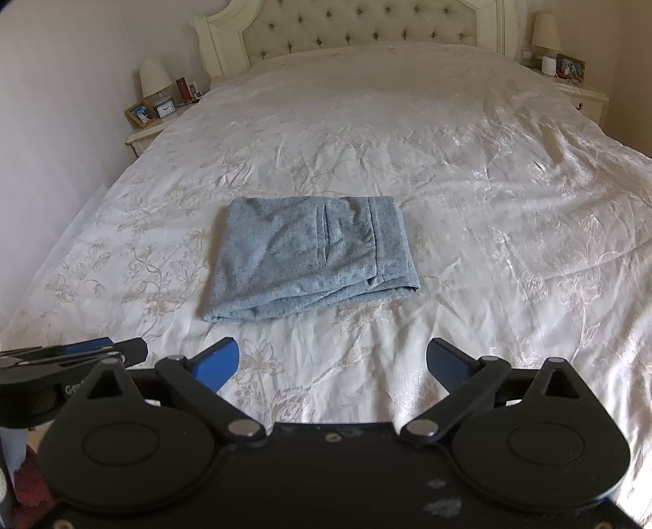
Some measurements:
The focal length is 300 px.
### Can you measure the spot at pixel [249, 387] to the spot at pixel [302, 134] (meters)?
0.683 meters

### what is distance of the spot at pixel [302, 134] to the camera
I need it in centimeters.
78.8 centimeters

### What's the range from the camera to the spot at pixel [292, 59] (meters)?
1.380 meters

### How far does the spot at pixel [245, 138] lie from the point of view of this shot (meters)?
0.837 meters

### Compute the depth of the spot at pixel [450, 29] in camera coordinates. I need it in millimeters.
1292 millimeters

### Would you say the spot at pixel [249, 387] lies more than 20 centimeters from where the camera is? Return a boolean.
True

